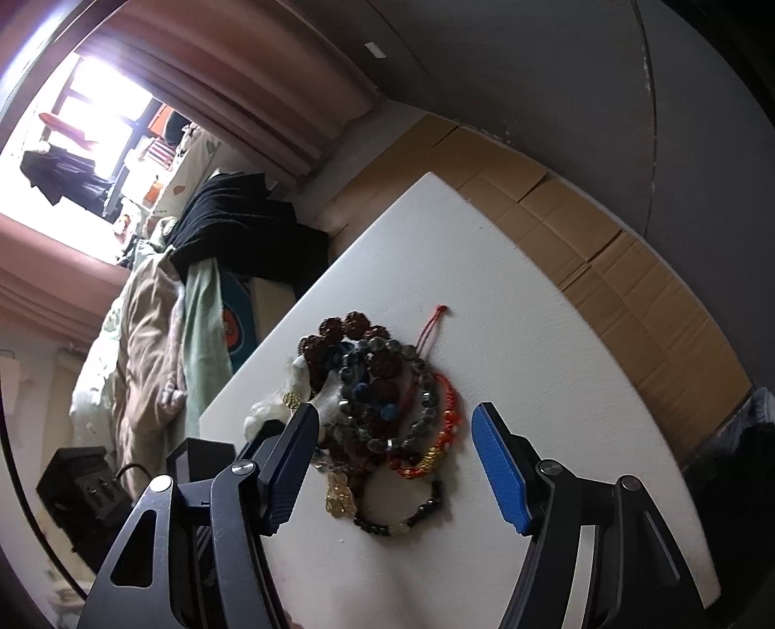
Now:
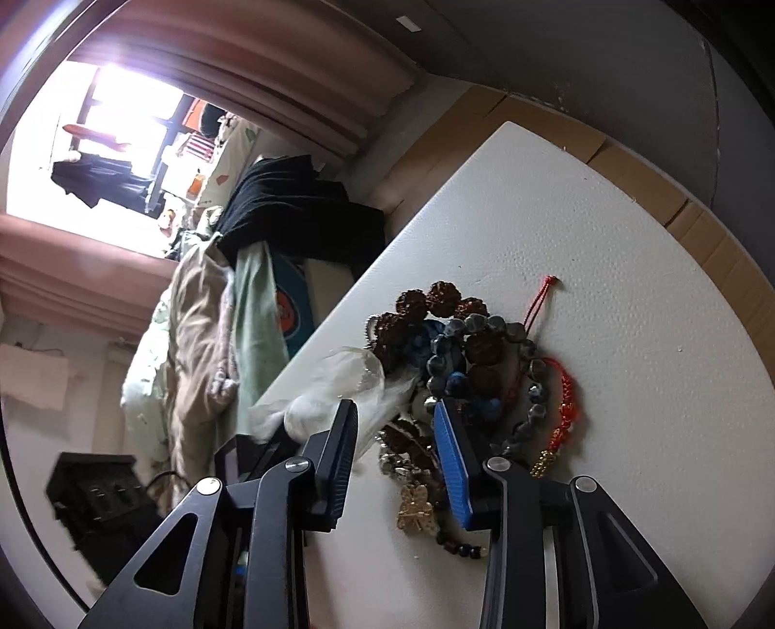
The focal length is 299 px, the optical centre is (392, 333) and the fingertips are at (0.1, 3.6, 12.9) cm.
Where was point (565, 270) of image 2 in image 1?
[454, 304]
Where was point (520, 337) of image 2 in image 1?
[412, 356]
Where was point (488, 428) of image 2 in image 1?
[386, 426]
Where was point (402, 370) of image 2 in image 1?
[324, 381]
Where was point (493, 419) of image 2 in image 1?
[389, 419]
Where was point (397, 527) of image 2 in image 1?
[326, 509]
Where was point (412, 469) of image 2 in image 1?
[333, 460]
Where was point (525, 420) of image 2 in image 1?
[419, 420]
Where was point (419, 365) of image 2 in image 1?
[335, 376]
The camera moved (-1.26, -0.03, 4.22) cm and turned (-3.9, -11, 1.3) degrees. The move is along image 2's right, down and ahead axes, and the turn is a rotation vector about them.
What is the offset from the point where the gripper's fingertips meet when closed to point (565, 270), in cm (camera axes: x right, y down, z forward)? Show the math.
In image 1: (454, 304)
Lens distortion: too large to triangulate
Estimated depth ~ 12.2 cm
Right of the camera ~ 8.2 cm
Down from the camera ~ -3.0 cm
From the fingertips = (right, down, depth) - fingertips = (8.2, -3.0, 12.2) - (0.1, 3.6, 12.9) = (8.1, -6.6, -0.7) cm
Between the fingers? no
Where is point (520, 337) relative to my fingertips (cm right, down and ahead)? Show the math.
In image 1: (412, 356)
Lens distortion: too large to triangulate
Estimated depth ~ 12.6 cm
Right of the camera ~ 5.8 cm
Down from the camera ~ 0.2 cm
From the fingertips = (right, down, depth) - fingertips = (5.8, 0.2, 12.6) - (0.1, 3.6, 12.9) = (5.7, -3.4, -0.3) cm
Between the fingers? no
